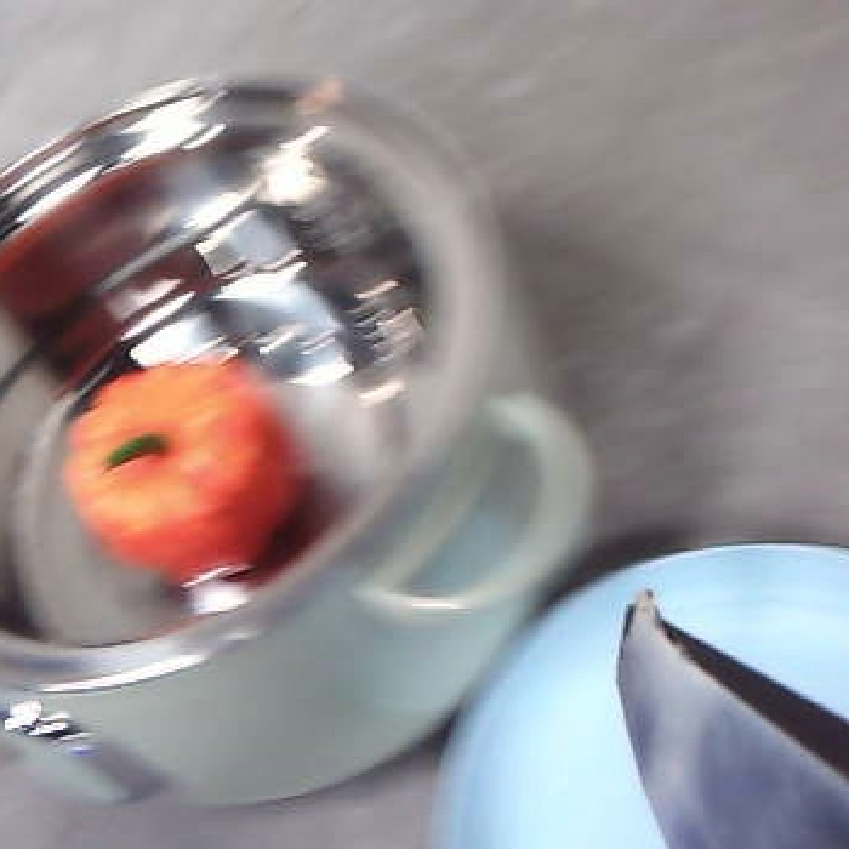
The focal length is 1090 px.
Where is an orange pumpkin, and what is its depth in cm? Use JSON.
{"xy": [187, 464], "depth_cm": 36.1}
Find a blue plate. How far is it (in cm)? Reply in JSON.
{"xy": [622, 818], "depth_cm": 35.2}
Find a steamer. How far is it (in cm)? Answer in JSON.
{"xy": [212, 721], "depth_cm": 31.3}
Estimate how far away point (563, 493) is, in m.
0.288
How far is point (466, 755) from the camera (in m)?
0.358
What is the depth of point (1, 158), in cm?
67.6
